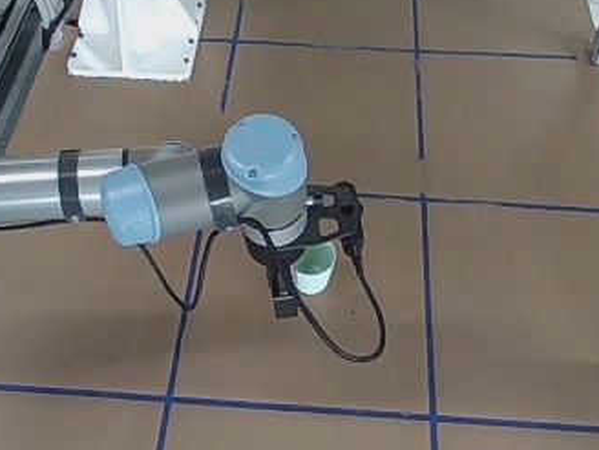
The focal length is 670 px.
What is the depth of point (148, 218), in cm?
62.0
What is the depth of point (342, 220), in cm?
75.0
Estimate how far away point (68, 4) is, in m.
1.418
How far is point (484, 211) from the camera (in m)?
1.228
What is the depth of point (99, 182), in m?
0.731
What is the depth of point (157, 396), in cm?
102.7
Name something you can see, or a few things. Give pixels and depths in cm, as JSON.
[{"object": "white pedestal column with base", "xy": [136, 24], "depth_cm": 138.3}]
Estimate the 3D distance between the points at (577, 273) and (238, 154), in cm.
77.7
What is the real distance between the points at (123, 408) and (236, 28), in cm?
87.3
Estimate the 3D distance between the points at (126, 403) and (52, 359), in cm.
14.6
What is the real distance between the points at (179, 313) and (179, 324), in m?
0.020
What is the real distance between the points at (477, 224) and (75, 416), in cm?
74.2
